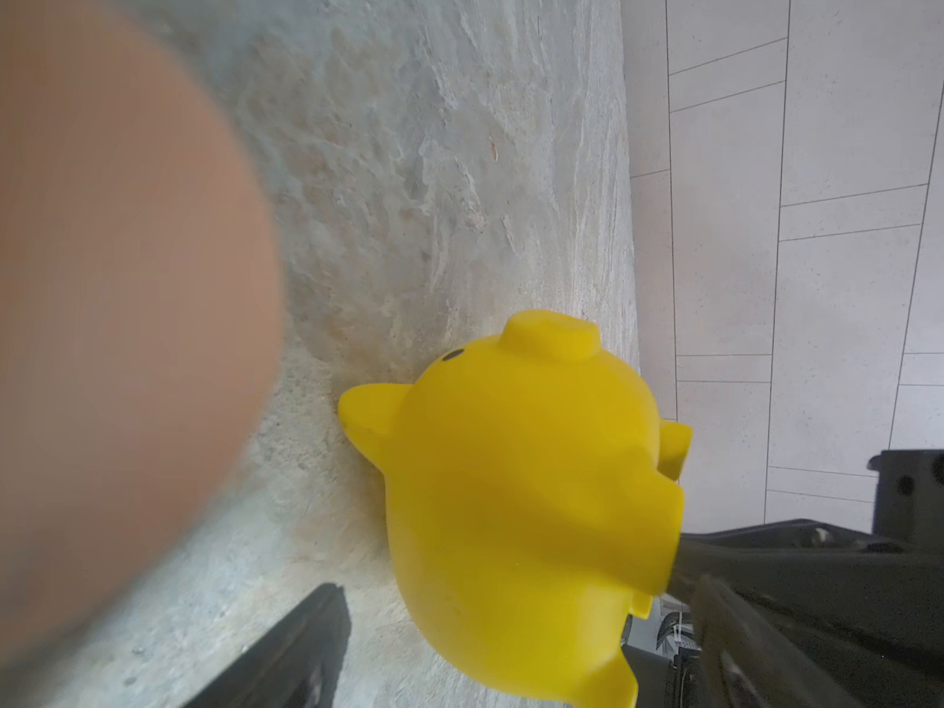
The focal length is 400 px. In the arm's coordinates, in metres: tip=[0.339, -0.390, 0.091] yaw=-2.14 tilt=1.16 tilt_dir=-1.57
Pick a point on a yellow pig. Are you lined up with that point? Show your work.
Yellow pig: pixel (525, 500)
Going straight down, the gripper lands at: (443, 575)
Offset right in the picture: about 0.005 m
Offset up in the picture: about 0.020 m
Picture right, in the arm's axes = (cos(yaw), sin(yaw)) = (cos(-2.14), sin(-2.14)) = (-0.539, -0.842)
Picture up, in the arm's axes = (-sin(yaw), cos(yaw)) = (0.842, -0.539)
Move = offset right * picture right + offset up * picture up = 0.005 * (-0.539, -0.842) + 0.020 * (0.842, -0.539) = (0.014, -0.015) m
Target = tip + move = (0.339, -0.390) + (0.014, -0.015) = (0.353, -0.405) m
Distance to move = sqrt(0.014^2 + (-0.015)^2) = 0.021 m
Lined up (within 0.02 m)? 0.021 >= 0.02, so no
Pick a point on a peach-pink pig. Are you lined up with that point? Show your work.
Peach-pink pig: pixel (112, 340)
Going straight down, the gripper lands at: (443, 575)
Offset right in the picture: about -0.053 m
Offset up in the picture: about 0.056 m
Picture right, in the arm's axes = (cos(yaw), sin(yaw)) = (cos(-2.14), sin(-2.14)) = (-0.539, -0.842)
Picture up, in the arm's axes = (-sin(yaw), cos(yaw)) = (0.842, -0.539)
Move = offset right * picture right + offset up * picture up = -0.053 * (-0.539, -0.842) + 0.056 * (0.842, -0.539) = (0.076, 0.014) m
Target = tip + move = (0.339, -0.390) + (0.076, 0.014) = (0.415, -0.376) m
Distance to move = sqrt(0.076^2 + 0.014^2) = 0.077 m
Lined up (within 0.02 m)? 0.077 >= 0.02, so no
